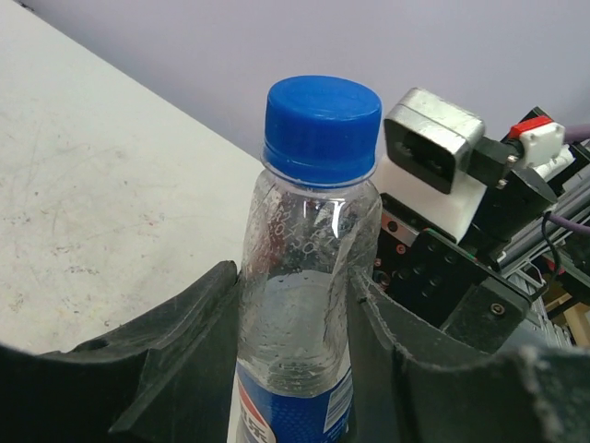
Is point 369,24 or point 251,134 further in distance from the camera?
point 251,134

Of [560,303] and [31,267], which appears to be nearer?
[31,267]

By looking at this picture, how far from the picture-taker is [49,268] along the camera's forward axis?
1.374 feet

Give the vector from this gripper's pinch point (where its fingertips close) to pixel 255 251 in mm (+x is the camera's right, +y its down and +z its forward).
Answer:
(-12, -9, -14)

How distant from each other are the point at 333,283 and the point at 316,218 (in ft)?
0.080

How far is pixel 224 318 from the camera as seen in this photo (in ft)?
0.384

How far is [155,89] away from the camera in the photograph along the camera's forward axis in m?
0.757

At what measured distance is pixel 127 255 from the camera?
1.553 feet

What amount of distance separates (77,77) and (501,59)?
0.662m

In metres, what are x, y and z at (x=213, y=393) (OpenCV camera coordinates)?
(-0.022, 0.046, 0.106)

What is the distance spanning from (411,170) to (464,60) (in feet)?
1.654

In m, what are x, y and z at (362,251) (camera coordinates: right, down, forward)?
(0.023, 0.010, 0.136)

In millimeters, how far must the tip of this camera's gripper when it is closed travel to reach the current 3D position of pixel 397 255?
86

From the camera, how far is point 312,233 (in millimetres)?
126

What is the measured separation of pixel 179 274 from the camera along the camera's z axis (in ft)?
1.608

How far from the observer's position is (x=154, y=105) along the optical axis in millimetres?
686

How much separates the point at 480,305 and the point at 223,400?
0.121 metres

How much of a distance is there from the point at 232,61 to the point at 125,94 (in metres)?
0.187

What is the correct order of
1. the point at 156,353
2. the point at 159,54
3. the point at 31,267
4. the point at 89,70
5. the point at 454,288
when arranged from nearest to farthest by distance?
1. the point at 156,353
2. the point at 454,288
3. the point at 31,267
4. the point at 89,70
5. the point at 159,54

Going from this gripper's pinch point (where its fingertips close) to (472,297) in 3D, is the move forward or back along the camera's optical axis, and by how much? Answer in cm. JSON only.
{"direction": "forward", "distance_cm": 2.9}

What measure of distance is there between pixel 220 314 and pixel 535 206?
17.6 cm

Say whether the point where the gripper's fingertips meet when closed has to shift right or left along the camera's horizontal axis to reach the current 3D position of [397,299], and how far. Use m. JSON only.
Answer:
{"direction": "right", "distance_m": 0.056}

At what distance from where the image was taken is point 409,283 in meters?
0.207

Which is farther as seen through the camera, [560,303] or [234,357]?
[560,303]

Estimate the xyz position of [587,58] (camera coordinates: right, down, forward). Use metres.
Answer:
(0.443, -0.246, 0.587)

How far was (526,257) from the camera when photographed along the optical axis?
2.252 ft

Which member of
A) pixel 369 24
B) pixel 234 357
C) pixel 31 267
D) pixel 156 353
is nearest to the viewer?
pixel 156 353
